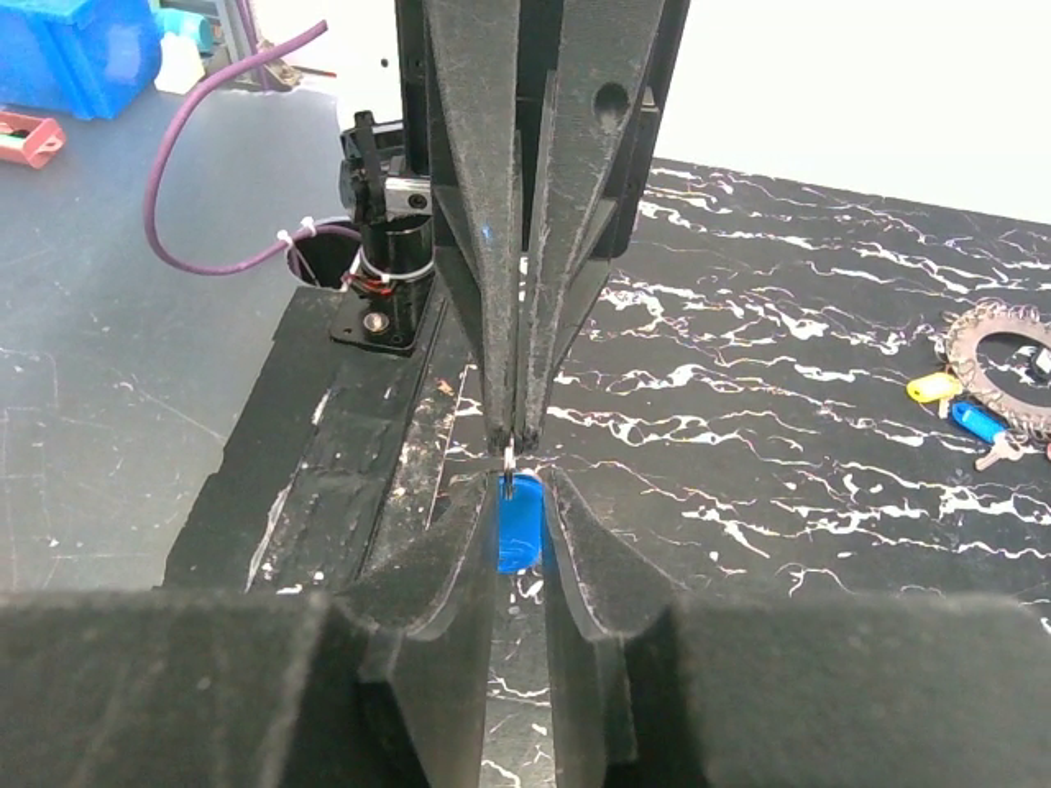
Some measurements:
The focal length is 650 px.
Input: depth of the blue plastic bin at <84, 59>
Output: 61.9cm
